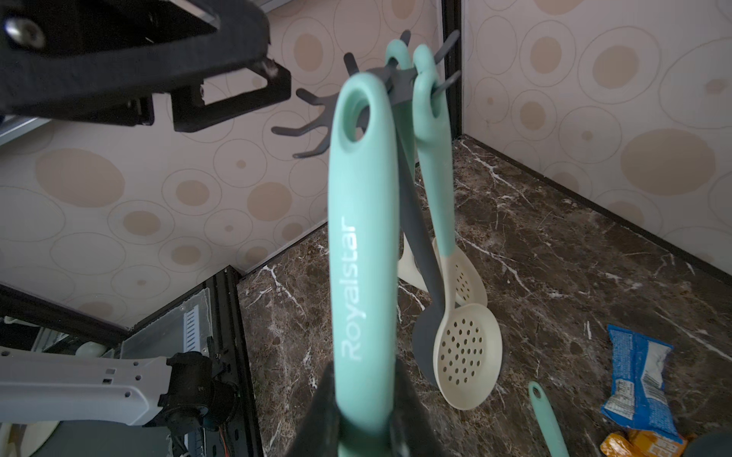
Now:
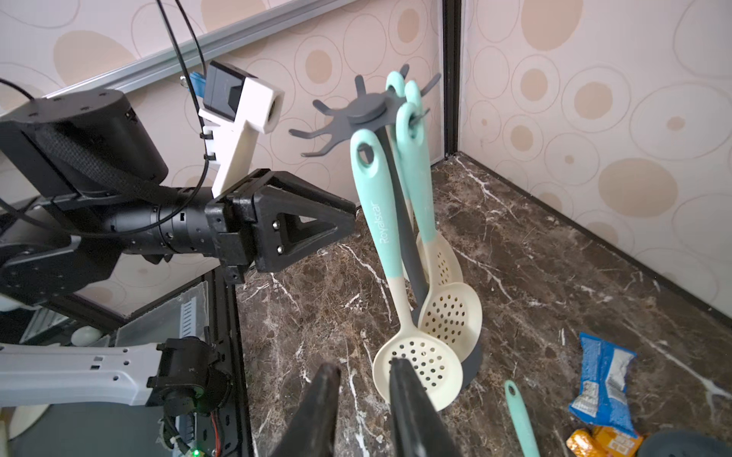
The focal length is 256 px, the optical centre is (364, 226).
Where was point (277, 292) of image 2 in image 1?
[281, 296]
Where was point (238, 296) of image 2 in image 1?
[241, 302]
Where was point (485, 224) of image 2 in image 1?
[497, 211]
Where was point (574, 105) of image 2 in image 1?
[592, 74]
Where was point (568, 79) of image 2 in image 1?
[585, 45]
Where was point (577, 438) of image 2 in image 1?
[611, 442]
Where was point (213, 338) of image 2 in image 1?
[218, 348]
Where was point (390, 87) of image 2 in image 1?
[391, 60]
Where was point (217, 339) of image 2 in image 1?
[222, 349]
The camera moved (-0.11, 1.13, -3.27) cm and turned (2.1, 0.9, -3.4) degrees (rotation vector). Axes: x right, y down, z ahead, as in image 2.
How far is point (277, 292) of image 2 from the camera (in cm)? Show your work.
Same point in image 1: (281, 296)
Lens distortion: small
Corrected for the turn = (281, 296) rotated by (-2.1, -0.9, 3.4) degrees = (271, 301)
Disparity in y = 301 − 292 = 9 px, too small to triangulate
Depth by eye ≈ 59.5 cm
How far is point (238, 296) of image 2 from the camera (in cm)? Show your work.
Same point in image 1: (241, 302)
Lens distortion: small
Corrected for the turn = (241, 302) rotated by (-2.1, -0.9, 3.4) degrees = (230, 305)
Disparity in y = 305 − 296 = 9 px, too small to triangulate
Depth by eye ≈ 61.6 cm
